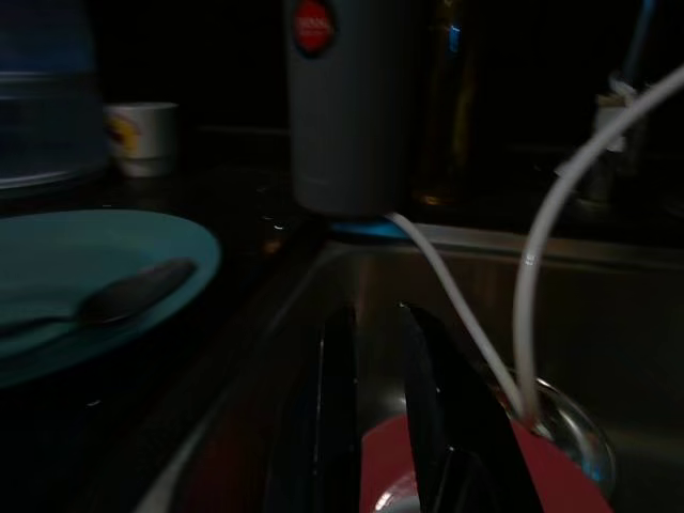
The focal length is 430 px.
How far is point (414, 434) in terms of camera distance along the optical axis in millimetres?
81

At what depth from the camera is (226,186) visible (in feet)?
1.559

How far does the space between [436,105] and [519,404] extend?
0.890ft

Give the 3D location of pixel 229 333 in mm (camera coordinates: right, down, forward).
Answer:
(-65, 48, 245)

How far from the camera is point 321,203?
39.9 centimetres

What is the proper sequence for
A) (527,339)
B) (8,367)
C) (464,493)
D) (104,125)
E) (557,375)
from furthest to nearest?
(104,125) → (557,375) → (527,339) → (8,367) → (464,493)

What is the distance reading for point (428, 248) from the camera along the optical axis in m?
0.395

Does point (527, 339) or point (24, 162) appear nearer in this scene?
point (527, 339)

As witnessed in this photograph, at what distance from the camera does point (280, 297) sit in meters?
0.309

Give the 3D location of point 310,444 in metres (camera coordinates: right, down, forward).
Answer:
(-0.005, 0.030, 0.067)

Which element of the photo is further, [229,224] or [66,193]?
[66,193]

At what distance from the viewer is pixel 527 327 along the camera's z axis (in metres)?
0.266

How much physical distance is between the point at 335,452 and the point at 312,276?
295 mm

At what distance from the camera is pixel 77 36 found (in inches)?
18.12

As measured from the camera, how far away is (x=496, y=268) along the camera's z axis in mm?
395

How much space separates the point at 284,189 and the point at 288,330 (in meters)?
0.209

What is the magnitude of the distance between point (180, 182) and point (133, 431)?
14.47 inches

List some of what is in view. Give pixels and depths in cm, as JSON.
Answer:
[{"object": "grey canister", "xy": [347, 102], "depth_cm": 36.3}]
